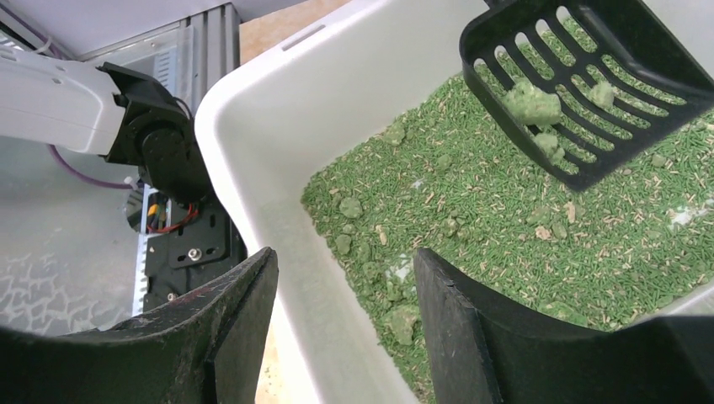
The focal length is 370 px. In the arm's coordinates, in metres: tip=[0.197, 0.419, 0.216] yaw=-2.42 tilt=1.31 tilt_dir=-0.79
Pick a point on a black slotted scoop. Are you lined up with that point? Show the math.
Black slotted scoop: at (633, 38)
Where the gripper would land if lowered straight down: (395, 316)
Gap right in the image ≈ 0.163 m
Gap up in the image ≈ 0.135 m
Image right, in the arm's axes = (cos(yaw), sin(yaw)) = (cos(-2.42), sin(-2.42)) = (-0.751, -0.661)
Image up, in the arm's axes = (-sin(yaw), cos(yaw)) = (0.661, -0.751)
Move = gap right · image right + gap up · image up = 0.163 · (-0.751, -0.661) + 0.135 · (0.661, -0.751) = (-0.033, -0.209) m
Target = tip + move = (0.197, 0.419) + (-0.033, -0.209) = (0.164, 0.210) m
Distance to move = √((-0.033)² + (-0.209)²) = 0.212 m
Lined up (within 0.02 m)? 0.212 ≥ 0.02, so no
